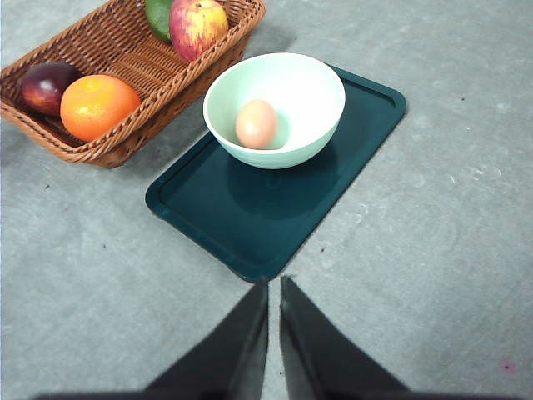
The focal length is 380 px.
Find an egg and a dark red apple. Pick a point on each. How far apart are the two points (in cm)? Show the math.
Egg: at (256, 122), depth ≈ 36.8 cm
Dark red apple: at (45, 82), depth ≈ 39.2 cm
Difference in the image plane ≈ 22.4 cm
Depth difference = 39.2 − 36.8 = 2.4 cm
Straight-line distance = √(difference in the image plane² + depth difference²) = √(22.4² + 2.4²) = 22.5 cm
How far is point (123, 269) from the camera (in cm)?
34.1
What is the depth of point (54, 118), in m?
0.43
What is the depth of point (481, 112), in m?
0.40
